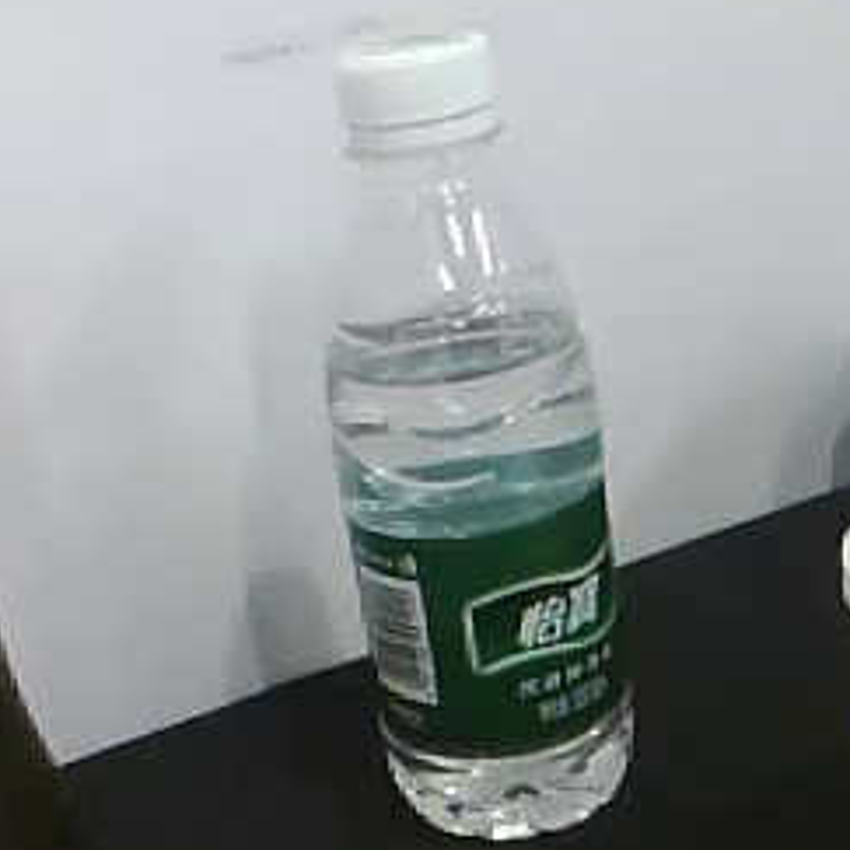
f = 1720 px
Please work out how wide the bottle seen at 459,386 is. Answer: roughly 5.6 cm
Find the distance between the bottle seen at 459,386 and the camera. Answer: Around 35.5 cm.
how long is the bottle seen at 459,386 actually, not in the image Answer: I'd put the bottle seen at 459,386 at 17.4 cm.
